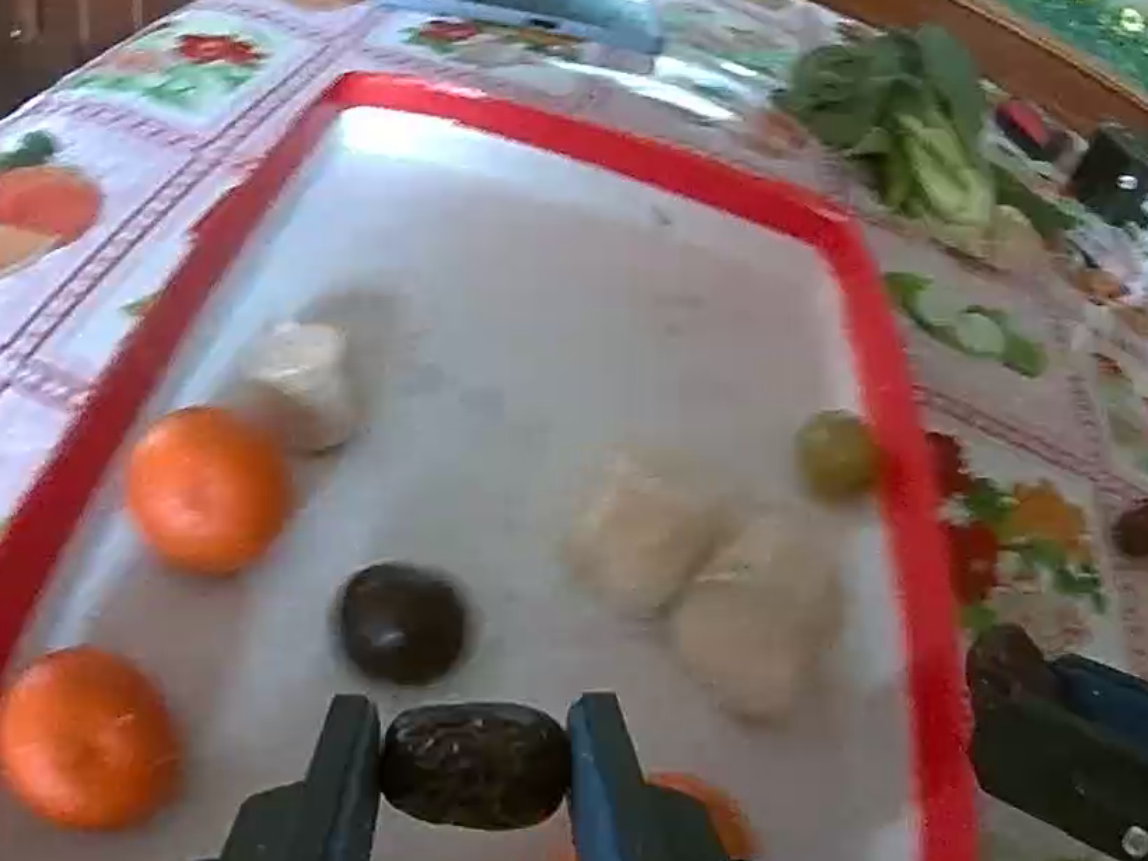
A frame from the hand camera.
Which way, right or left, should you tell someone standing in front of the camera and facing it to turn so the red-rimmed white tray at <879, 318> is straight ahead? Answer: left
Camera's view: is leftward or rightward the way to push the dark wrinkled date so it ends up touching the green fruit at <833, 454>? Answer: rightward
